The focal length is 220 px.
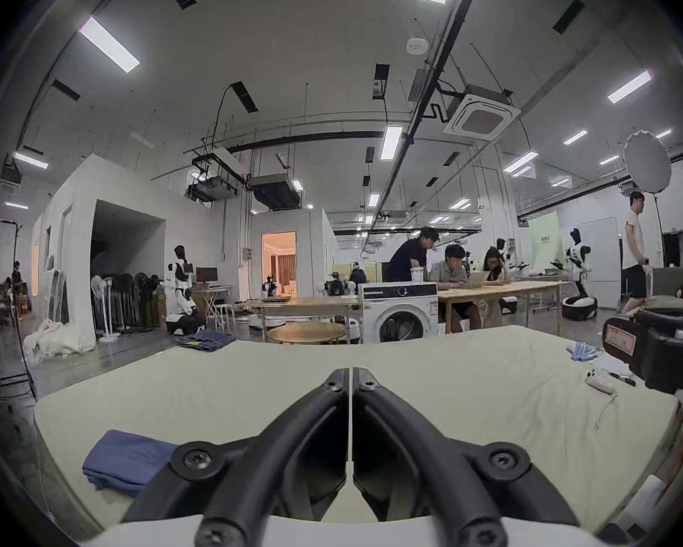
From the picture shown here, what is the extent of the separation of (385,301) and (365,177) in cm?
866.5

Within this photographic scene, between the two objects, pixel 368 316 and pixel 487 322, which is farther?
pixel 487 322

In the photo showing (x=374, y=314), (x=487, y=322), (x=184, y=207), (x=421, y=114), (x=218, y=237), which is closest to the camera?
(x=374, y=314)

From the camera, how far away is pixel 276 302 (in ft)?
5.865

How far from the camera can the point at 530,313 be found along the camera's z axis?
3.317 meters

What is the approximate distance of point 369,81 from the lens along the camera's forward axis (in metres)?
3.769

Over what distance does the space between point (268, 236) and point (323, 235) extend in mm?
1821

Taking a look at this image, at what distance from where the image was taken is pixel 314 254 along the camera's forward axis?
6635mm

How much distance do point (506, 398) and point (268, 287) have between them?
147.42 inches

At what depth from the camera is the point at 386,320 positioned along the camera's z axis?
162.4cm

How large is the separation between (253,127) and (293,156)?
2.142 metres

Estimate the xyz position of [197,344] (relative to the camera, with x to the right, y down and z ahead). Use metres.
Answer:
(-0.732, 0.358, 0.922)

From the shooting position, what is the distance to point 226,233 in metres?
5.946

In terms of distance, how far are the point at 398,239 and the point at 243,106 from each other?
7360 mm

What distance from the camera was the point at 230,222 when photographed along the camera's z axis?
595.2cm

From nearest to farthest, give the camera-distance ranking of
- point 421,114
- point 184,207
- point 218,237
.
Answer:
1. point 421,114
2. point 184,207
3. point 218,237

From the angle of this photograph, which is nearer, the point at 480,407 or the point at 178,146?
the point at 480,407

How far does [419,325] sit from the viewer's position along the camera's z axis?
63.20 inches

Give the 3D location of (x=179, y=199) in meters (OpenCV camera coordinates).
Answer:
(-4.034, -1.830, 4.299)

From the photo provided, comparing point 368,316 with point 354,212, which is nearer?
point 368,316

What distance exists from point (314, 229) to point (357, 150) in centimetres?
331.5

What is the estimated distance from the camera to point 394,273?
2.438 metres

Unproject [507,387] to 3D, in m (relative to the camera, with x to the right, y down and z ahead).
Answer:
(0.491, 0.341, 0.471)
